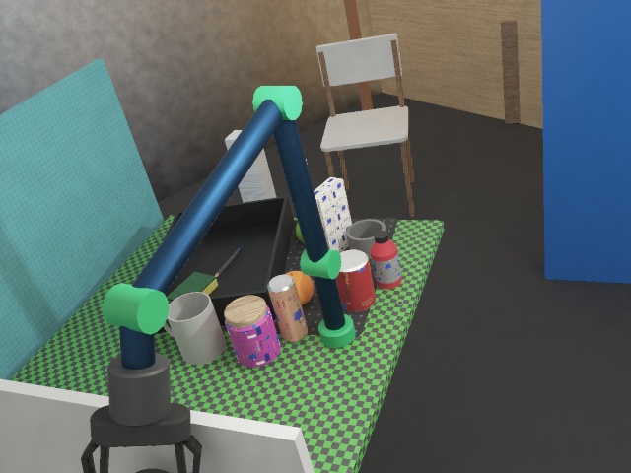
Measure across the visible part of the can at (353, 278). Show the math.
Real size ≈ 12.8 cm
Edge pixels: (348, 250), (360, 312)
Size in the image = √((360 − 348)² + (312 − 250)²) = 63 px
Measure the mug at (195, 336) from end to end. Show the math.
Real size ≈ 14.4 cm
Edge pixels: (180, 295), (205, 363)
Size in the image = √((205 − 180)² + (363 − 295)²) = 72 px
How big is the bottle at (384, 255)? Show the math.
Real size ≈ 12.7 cm
Edge pixels: (380, 230), (390, 288)
Size in the image = √((390 − 380)² + (288 − 230)²) = 59 px
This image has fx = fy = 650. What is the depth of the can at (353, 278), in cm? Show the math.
Distance = focal length × real size / size in the image = 650 × 12.8 / 63 = 132.1 cm
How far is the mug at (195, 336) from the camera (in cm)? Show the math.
Distance = focal length × real size / size in the image = 650 × 14.4 / 72 = 130.0 cm
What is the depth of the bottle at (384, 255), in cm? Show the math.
Distance = focal length × real size / size in the image = 650 × 12.7 / 59 = 139.9 cm
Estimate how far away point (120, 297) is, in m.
0.755
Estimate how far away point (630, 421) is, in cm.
207.6
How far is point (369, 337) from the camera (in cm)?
124.8
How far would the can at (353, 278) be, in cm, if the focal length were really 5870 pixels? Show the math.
Distance = focal length × real size / size in the image = 5870 × 12.8 / 63 = 1192.6 cm
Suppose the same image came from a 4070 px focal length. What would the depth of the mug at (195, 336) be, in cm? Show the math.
Distance = focal length × real size / size in the image = 4070 × 14.4 / 72 = 814.0 cm
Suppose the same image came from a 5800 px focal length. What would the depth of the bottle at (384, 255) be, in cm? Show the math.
Distance = focal length × real size / size in the image = 5800 × 12.7 / 59 = 1248.5 cm
